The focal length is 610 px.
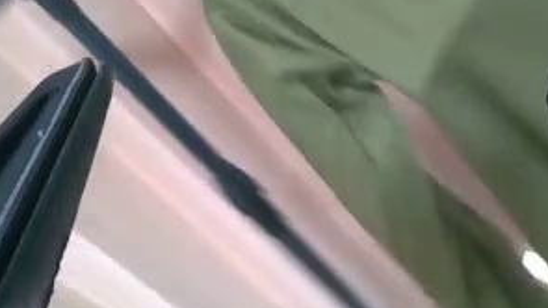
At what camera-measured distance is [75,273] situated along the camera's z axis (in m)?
0.81

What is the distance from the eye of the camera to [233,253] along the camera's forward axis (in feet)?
2.84

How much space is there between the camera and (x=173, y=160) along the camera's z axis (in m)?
0.75

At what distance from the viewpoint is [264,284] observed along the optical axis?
0.92 m

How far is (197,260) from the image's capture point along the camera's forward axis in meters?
0.86

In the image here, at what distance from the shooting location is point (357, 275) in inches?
38.31

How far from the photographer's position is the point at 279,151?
80.7cm

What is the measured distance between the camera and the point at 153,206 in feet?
2.57

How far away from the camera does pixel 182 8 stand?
0.66m
